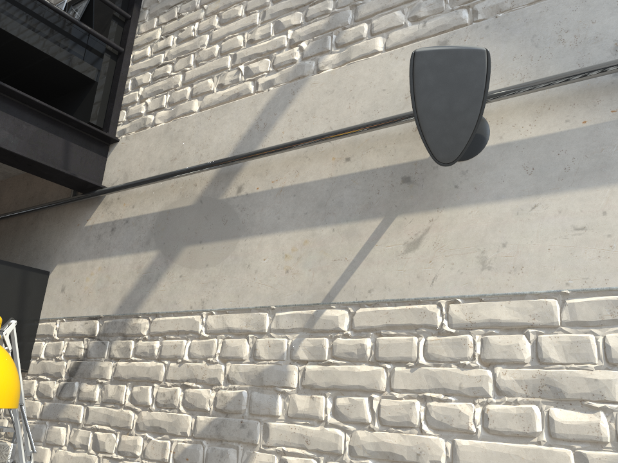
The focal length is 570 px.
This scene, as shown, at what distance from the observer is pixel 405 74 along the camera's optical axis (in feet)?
5.52

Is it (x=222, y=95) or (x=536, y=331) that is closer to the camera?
(x=536, y=331)

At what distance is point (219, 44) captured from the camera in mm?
2259

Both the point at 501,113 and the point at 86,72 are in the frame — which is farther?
the point at 86,72

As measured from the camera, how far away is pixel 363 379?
4.90ft

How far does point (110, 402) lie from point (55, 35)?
5.35ft

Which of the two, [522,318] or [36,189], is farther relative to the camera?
[36,189]

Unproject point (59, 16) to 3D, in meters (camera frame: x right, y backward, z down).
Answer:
(-1.14, -2.54, -0.99)

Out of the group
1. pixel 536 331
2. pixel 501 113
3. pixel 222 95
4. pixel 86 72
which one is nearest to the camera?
pixel 536 331

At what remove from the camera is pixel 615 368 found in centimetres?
119

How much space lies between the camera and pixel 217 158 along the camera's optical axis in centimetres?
206

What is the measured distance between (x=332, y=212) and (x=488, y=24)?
0.69 metres

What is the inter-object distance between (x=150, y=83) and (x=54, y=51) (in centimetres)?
41

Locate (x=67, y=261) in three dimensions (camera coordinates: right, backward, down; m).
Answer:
(-1.02, -2.42, 0.13)

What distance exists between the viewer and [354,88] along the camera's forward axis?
178 centimetres

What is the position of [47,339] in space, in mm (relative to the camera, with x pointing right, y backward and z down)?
(-1073, -2348, 442)

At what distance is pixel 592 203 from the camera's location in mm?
1290

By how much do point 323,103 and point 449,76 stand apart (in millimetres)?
644

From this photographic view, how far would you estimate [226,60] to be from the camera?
219 cm

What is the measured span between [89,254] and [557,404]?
5.99ft

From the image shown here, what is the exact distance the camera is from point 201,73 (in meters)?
2.26

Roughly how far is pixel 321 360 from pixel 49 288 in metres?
1.43

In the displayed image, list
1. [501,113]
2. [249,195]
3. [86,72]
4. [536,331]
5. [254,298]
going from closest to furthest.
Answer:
[536,331]
[501,113]
[254,298]
[249,195]
[86,72]
